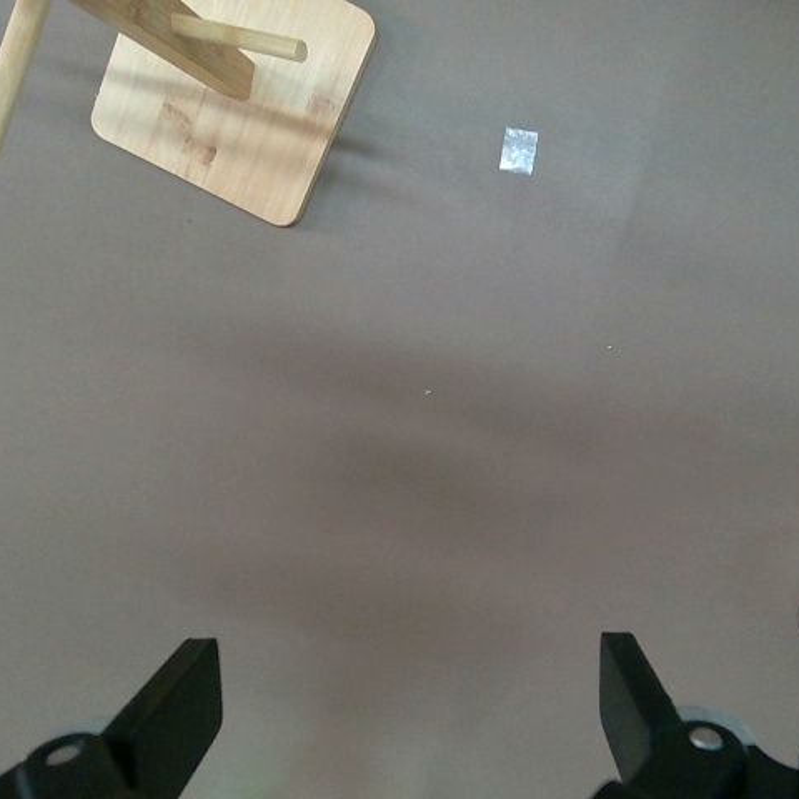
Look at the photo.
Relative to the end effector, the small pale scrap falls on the right.
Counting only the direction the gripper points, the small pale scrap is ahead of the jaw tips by 32.1 cm.
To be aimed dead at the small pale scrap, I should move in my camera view up.
